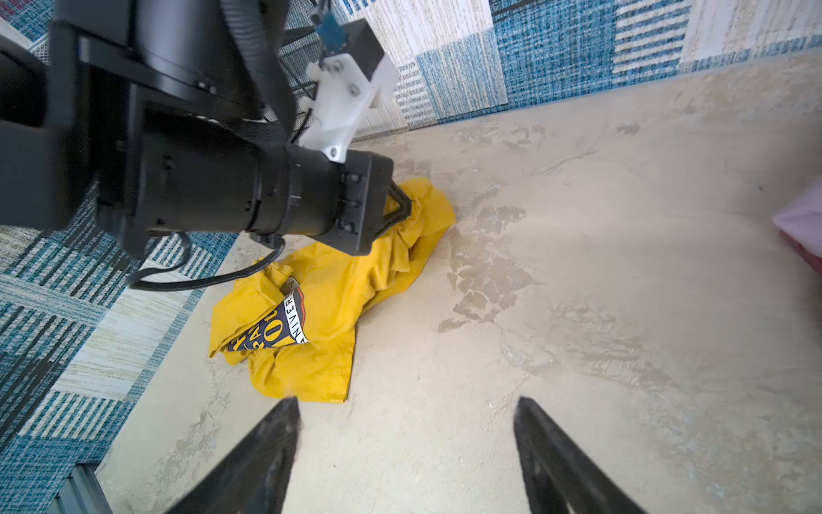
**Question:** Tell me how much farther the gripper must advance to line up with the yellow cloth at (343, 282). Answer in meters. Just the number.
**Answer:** 0.269

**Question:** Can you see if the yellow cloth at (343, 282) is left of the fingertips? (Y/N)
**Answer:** Y.

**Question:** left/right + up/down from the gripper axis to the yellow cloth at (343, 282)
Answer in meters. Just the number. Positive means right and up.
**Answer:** -0.080, -0.120

